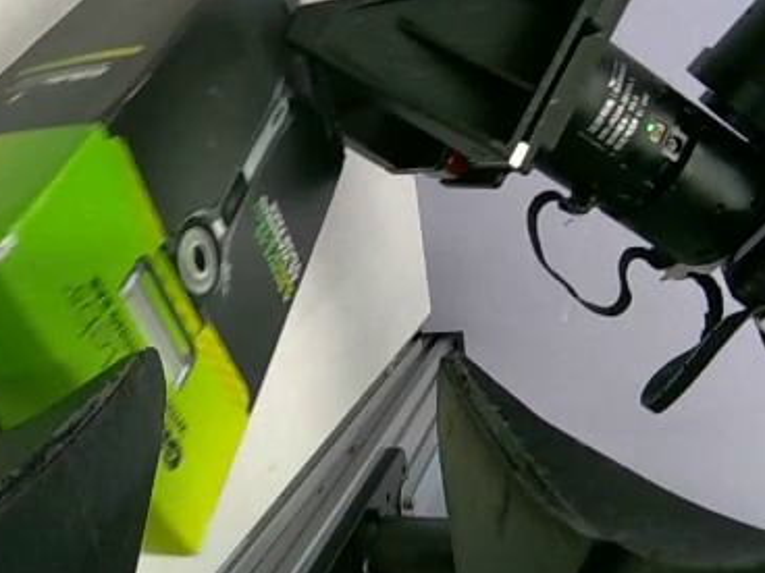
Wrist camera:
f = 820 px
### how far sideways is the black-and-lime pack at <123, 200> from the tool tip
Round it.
4 centimeters to the left or so.

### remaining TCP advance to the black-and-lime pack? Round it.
Around 5 centimeters forward.

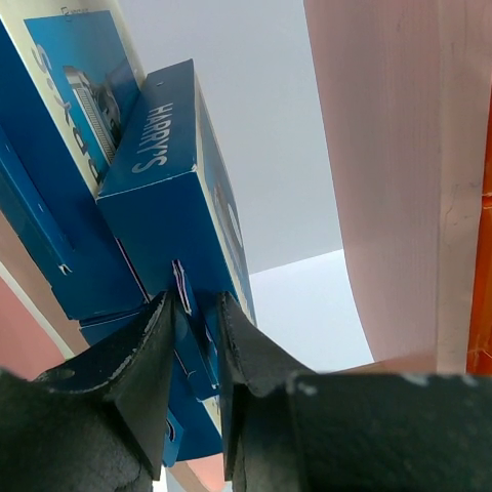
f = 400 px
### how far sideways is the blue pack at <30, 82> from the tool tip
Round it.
5 centimeters to the left or so.

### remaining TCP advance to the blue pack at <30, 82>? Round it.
Around 3 centimeters forward.

